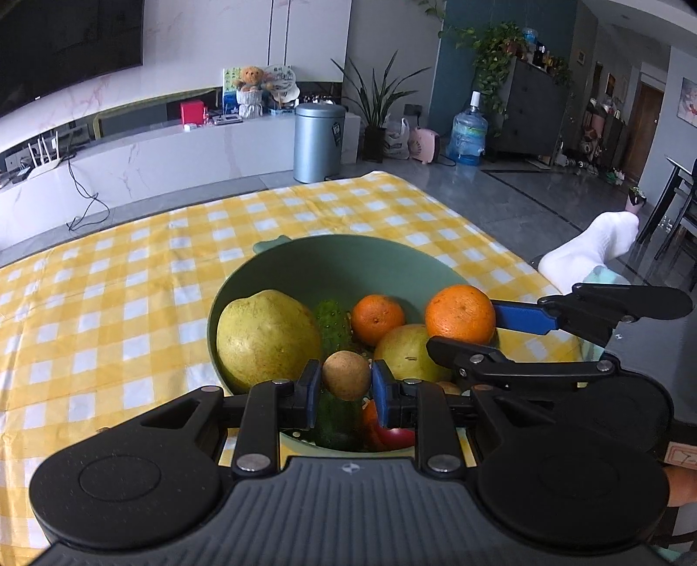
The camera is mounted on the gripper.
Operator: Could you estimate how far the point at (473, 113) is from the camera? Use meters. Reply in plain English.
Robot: Measured from the camera, the point at (473, 113) is 1.98 m away.
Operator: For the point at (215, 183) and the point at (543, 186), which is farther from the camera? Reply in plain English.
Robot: Seen from the camera, of the point at (215, 183) and the point at (543, 186) the further one is the point at (543, 186).
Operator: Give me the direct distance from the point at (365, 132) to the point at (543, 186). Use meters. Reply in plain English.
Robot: Going straight from the point at (365, 132) to the point at (543, 186) covers 1.53 m.
